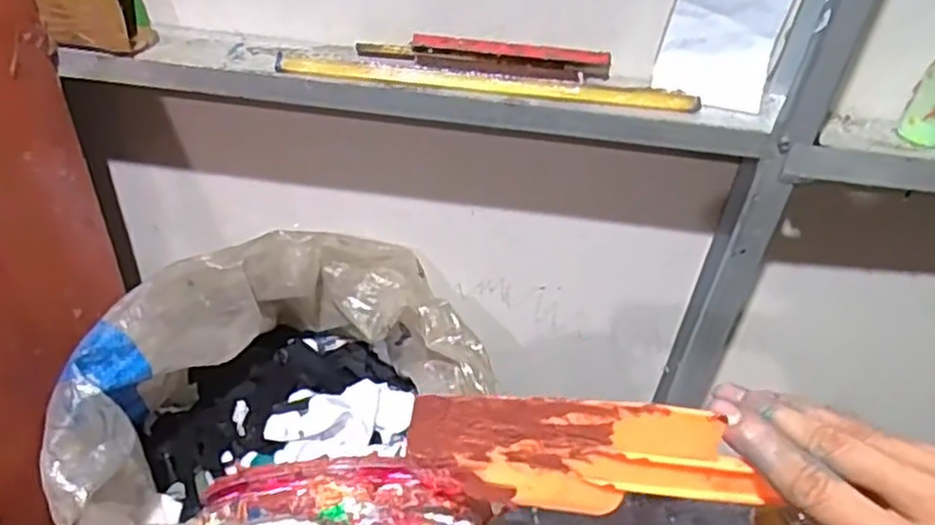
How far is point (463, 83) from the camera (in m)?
0.657
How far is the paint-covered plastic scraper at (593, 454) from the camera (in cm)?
27.8
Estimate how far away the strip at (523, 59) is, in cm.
69.9
